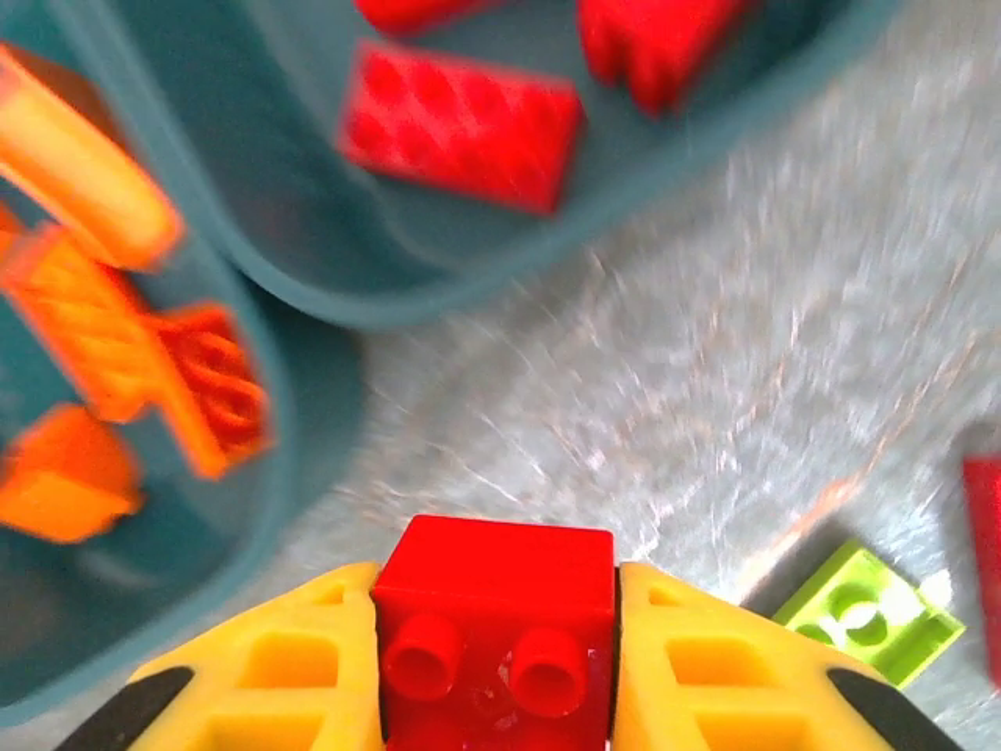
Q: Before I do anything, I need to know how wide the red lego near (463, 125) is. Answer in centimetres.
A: 3.4
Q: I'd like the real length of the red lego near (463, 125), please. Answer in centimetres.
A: 6.5
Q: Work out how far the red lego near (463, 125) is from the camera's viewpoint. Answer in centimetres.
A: 16.6
